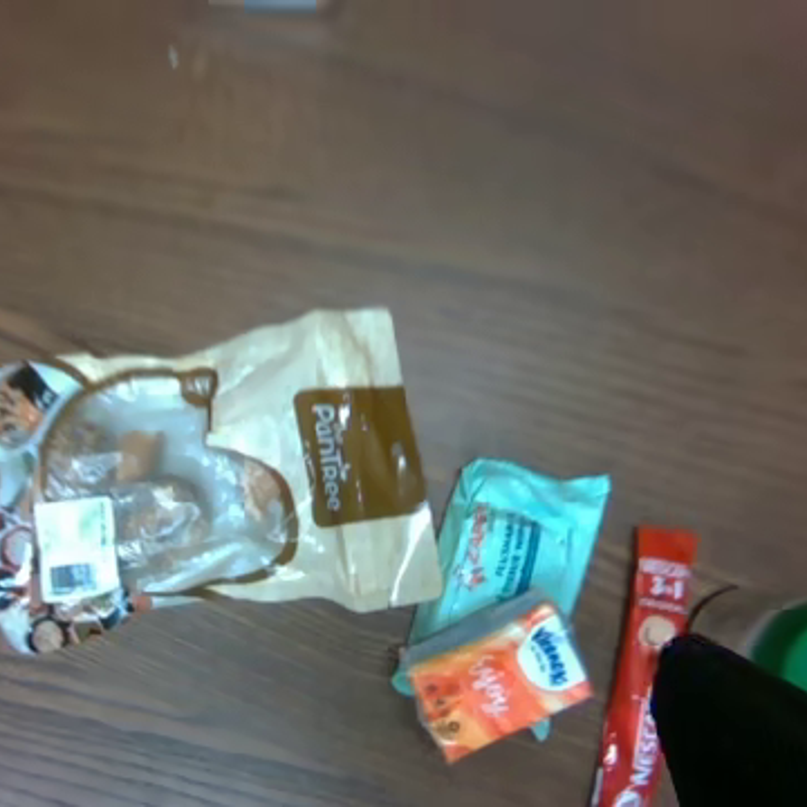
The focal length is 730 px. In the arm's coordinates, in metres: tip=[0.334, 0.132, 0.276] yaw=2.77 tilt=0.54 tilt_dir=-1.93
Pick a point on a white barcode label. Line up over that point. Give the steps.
White barcode label: pixel (75, 523)
Spot straight below the gripper: (316, 532)
Gap right in the image ≈ -0.120 m
Gap up in the image ≈ 0.004 m
Image right, in the arm's axes = (cos(yaw), sin(yaw)) = (cos(2.77), sin(2.77)) = (-0.932, 0.363)
Image up, in the arm's axes = (-sin(yaw), cos(yaw)) = (-0.363, -0.932)
Move = gap right · image right + gap up · image up = -0.120 · (-0.932, 0.363) + 0.004 · (-0.363, -0.932) = (0.110, -0.047) m
New position = tip + move = (0.334, 0.132) + (0.110, -0.047) = (0.444, 0.085) m
Distance to move = √(0.110² + (-0.047)²) = 0.120 m
Lined up before moving (within 0.02 m)? 0.120 ≥ 0.02, so no
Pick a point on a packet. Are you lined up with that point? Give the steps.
Packet: pixel (209, 471)
Spot straight below the gripper: (316, 532)
Gap right in the image ≈ -0.054 m
Gap up in the image ≈ 0.029 m
Image right, in the arm's axes = (cos(yaw), sin(yaw)) = (cos(2.77), sin(2.77)) = (-0.932, 0.363)
Image up, in the arm's axes = (-sin(yaw), cos(yaw)) = (-0.363, -0.932)
Move = gap right · image right + gap up · image up = -0.054 · (-0.932, 0.363) + 0.029 · (-0.363, -0.932) = (0.040, -0.047) m
New position = tip + move = (0.334, 0.132) + (0.040, -0.047) = (0.374, 0.085) m
Distance to move = √(0.040² + (-0.047)²) = 0.062 m
Lined up (within 0.02 m)? 0.062 ≥ 0.02, so no
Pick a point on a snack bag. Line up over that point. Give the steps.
Snack bag: pixel (498, 671)
Spot straight below the gripper: (316, 532)
Gap right in the image ≈ 0.082 m
Gap up in the image ≈ -0.060 m
Image right, in the arm's axes = (cos(yaw), sin(yaw)) = (cos(2.77), sin(2.77)) = (-0.932, 0.363)
Image up, in the arm's axes = (-sin(yaw), cos(yaw)) = (-0.363, -0.932)
Move = gap right · image right + gap up · image up = 0.082 · (-0.932, 0.363) + (-0.060) · (-0.363, -0.932) = (-0.055, 0.086) m
New position = tip + move = (0.334, 0.132) + (-0.055, 0.086) = (0.279, 0.218) m
Distance to move = √((-0.055)² + 0.086²) = 0.102 m
Lined up before moving (within 0.02 m)? 0.102 ≥ 0.02, so no
